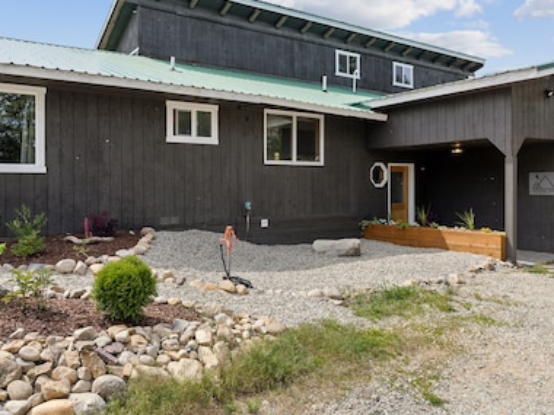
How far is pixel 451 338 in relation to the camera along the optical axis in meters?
4.52

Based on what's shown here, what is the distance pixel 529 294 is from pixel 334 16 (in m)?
10.6

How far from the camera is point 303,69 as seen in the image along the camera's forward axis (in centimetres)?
1345

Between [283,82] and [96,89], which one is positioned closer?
[96,89]

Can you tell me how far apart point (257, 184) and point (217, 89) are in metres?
2.18

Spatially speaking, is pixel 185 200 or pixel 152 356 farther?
pixel 185 200

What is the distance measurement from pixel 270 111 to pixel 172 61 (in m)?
2.55

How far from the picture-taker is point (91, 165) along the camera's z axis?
23.5 feet

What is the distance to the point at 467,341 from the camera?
4492mm

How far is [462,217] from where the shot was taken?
11223 mm

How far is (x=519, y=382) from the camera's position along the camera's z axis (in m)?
3.68

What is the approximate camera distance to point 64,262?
17.3ft

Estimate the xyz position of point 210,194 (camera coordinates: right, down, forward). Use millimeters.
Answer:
(-1326, -267, 8579)

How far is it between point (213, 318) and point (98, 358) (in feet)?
4.54

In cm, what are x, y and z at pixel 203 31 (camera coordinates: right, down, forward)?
(-199, -472, 1142)

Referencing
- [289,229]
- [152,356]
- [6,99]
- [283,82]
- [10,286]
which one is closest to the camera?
[152,356]

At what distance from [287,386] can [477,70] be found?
18822mm

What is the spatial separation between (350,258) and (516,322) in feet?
11.8

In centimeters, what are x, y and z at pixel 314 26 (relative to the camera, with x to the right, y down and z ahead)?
(111, -560, 1351)

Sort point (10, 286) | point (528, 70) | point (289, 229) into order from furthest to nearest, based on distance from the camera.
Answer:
point (289, 229)
point (528, 70)
point (10, 286)

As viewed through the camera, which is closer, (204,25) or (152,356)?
(152,356)

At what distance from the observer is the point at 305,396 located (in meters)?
3.15

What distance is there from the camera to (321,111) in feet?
31.5
